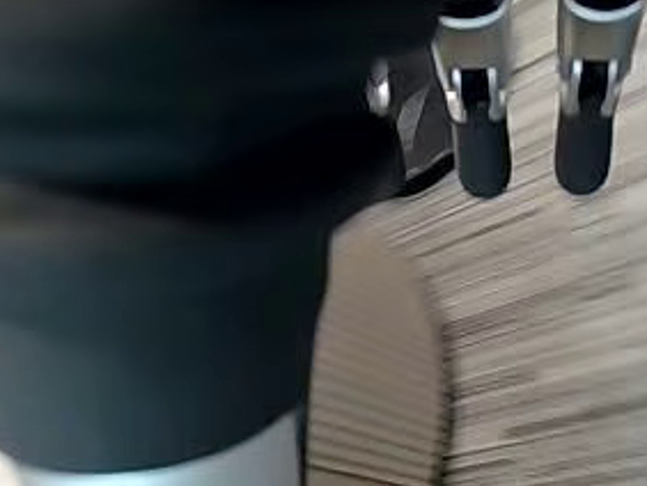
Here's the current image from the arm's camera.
From the camera's point of view, is pixel (230, 436) or pixel (489, 152) farther away? pixel (489, 152)
Would you say pixel (338, 218) sits under 30 millimetres away from the camera? Reply YES or NO. NO
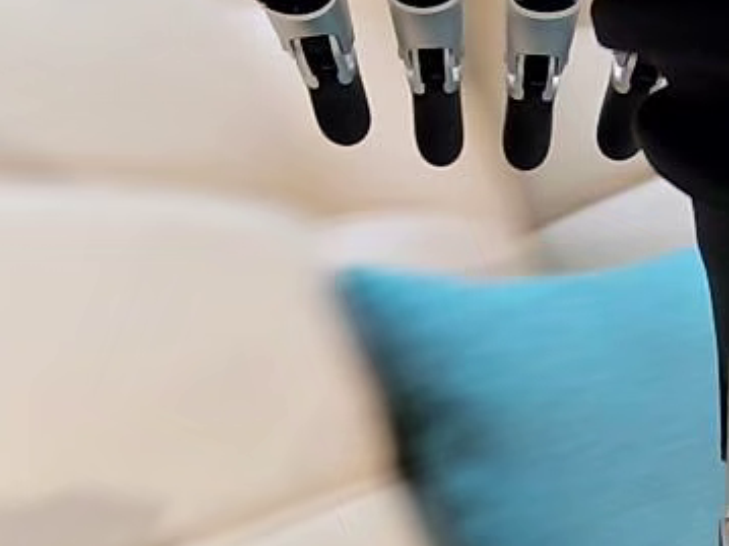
From the camera's point of view, is pixel (727, 337) or pixel (449, 319) farther away? pixel (449, 319)
Would you say pixel (159, 520) sits under 400 millimetres away from the camera? Reply YES or NO. YES
